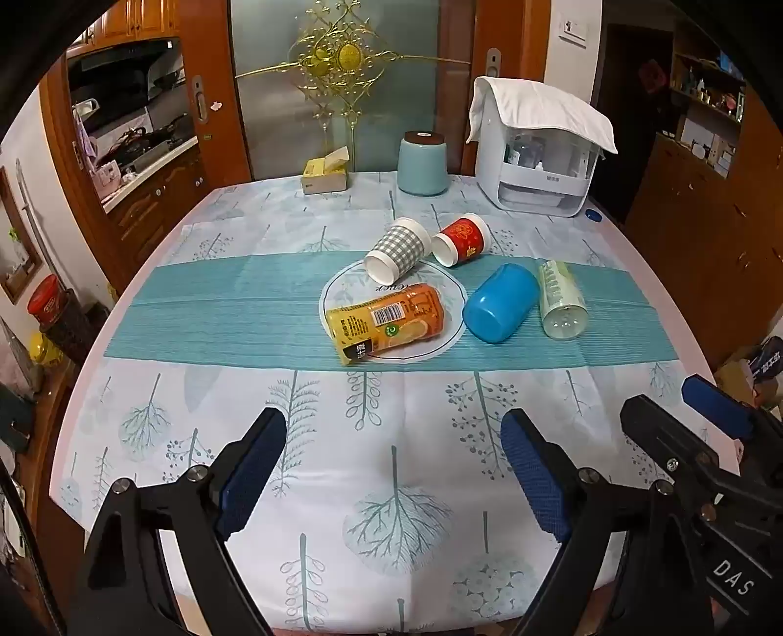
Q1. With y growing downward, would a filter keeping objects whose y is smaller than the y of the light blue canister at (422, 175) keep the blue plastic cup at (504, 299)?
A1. no

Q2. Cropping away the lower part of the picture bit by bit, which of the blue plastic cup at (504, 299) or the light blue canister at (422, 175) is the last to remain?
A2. the light blue canister

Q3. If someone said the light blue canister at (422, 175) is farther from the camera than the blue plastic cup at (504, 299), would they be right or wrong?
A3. right

